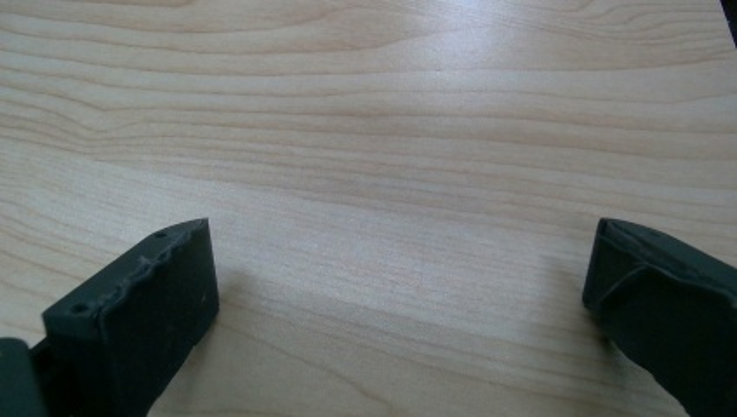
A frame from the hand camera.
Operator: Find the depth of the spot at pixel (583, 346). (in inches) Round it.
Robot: 4 inches.
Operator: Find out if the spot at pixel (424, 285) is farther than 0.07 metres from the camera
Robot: Yes.
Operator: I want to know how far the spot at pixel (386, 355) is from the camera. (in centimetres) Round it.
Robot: 9 centimetres.
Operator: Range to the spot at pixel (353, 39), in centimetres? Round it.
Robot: 14 centimetres.
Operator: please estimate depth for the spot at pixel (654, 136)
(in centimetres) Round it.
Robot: 12 centimetres.
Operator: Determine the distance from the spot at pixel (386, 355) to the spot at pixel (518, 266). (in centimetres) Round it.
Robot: 4 centimetres.
